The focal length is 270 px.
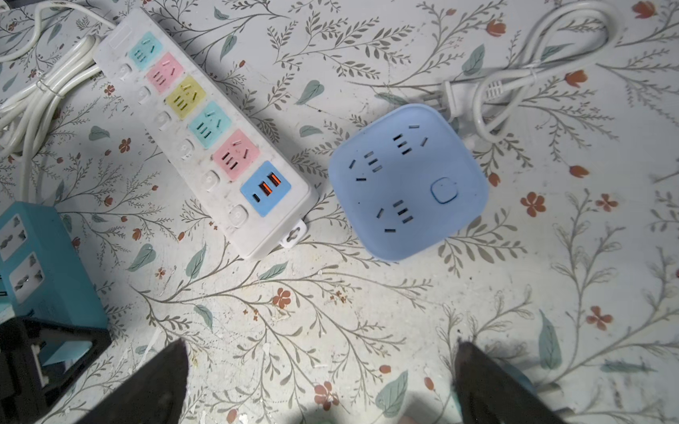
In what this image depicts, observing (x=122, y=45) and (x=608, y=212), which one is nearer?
(x=608, y=212)

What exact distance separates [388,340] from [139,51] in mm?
358

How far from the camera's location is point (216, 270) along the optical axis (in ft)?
0.79

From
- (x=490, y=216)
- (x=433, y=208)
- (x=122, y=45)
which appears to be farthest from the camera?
(x=122, y=45)

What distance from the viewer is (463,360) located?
9.6cm

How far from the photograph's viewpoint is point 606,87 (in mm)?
221

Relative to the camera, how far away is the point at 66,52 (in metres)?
0.33

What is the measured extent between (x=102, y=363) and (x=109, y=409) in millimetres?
261

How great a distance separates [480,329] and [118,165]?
0.38 meters

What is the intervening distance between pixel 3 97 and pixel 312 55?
442 mm

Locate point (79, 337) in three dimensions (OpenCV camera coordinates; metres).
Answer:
(-0.220, 0.099, 0.215)

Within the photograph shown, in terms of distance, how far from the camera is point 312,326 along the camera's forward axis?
0.22m

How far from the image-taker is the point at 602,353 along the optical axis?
0.19 metres

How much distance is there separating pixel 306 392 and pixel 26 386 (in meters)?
0.18

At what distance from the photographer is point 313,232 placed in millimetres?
234

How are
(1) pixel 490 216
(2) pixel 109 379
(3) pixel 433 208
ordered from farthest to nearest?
(2) pixel 109 379 → (1) pixel 490 216 → (3) pixel 433 208

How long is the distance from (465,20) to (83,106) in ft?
1.44

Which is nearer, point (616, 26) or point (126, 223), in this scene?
point (616, 26)

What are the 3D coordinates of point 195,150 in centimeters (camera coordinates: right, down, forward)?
(-13.1, -5.2, 23.3)

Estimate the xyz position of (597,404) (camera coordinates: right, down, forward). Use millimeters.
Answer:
(162, 113, 185)

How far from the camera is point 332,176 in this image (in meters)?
0.21

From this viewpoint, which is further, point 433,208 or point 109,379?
point 109,379

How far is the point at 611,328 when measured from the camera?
0.19 m
